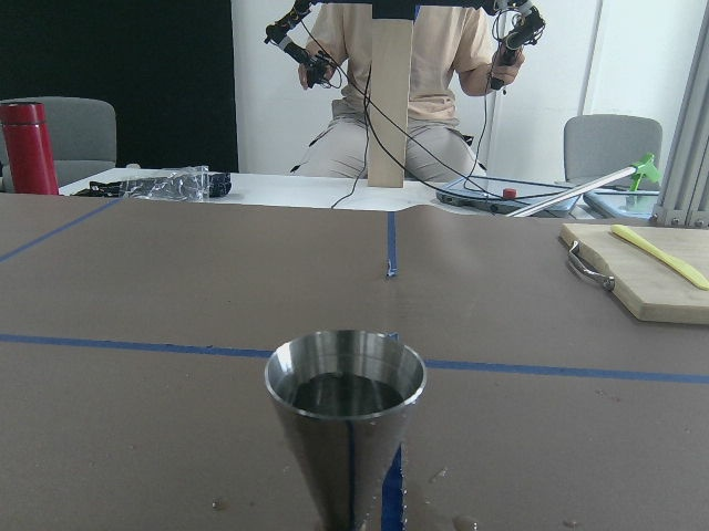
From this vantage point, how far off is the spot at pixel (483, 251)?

0.595 metres

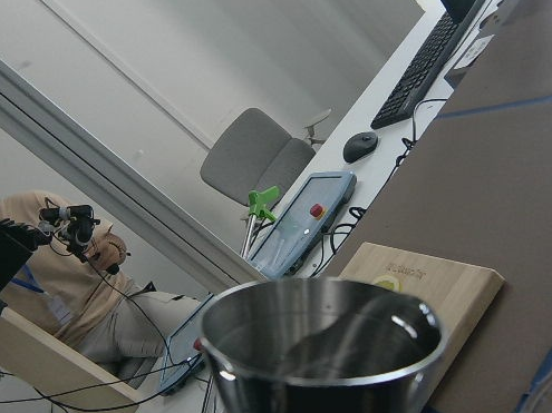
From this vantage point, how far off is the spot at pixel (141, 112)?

2.556 metres

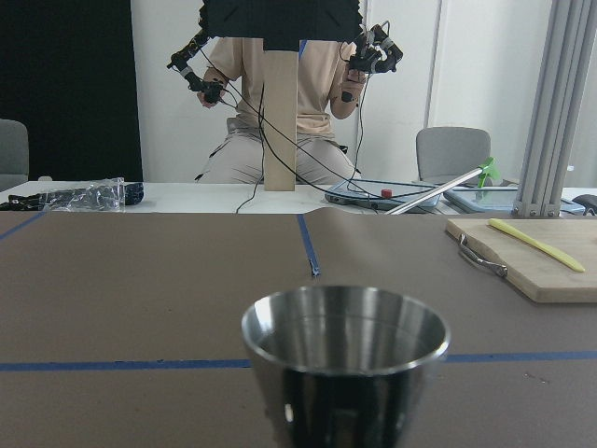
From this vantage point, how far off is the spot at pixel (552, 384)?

0.313 metres

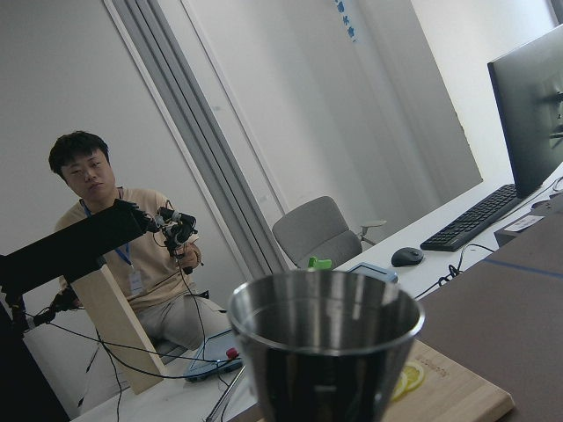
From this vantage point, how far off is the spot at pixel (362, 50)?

2.500 metres

